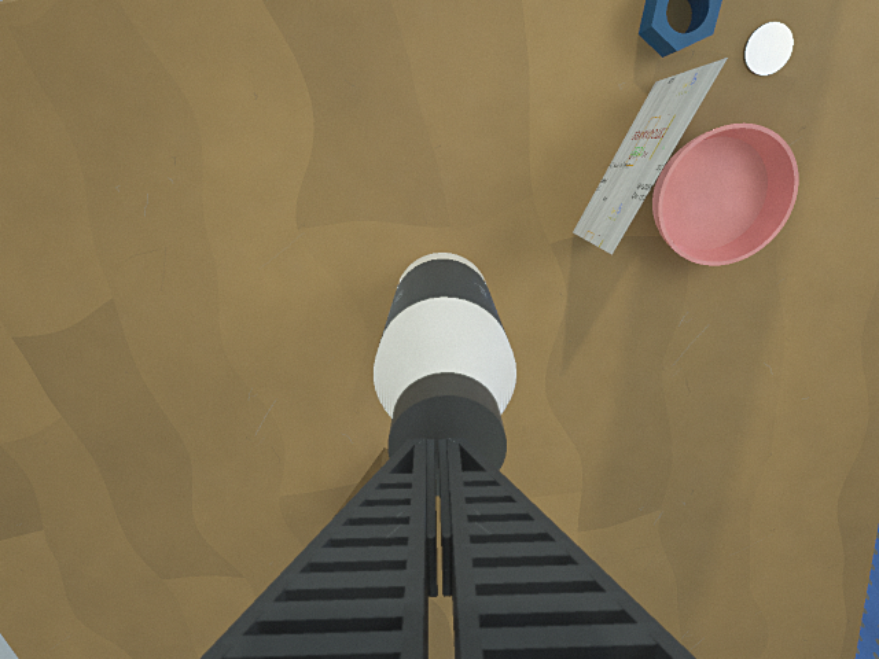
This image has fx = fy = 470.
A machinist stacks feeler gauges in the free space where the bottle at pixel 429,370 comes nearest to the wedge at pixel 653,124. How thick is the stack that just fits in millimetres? 49 mm.
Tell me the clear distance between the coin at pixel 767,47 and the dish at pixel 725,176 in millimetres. 24 mm.
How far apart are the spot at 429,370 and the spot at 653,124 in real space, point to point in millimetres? 145 mm.
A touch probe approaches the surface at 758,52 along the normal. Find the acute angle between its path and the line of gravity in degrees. 0 degrees.
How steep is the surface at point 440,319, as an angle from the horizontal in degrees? 68 degrees.
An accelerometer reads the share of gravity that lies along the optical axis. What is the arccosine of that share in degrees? 20 degrees.
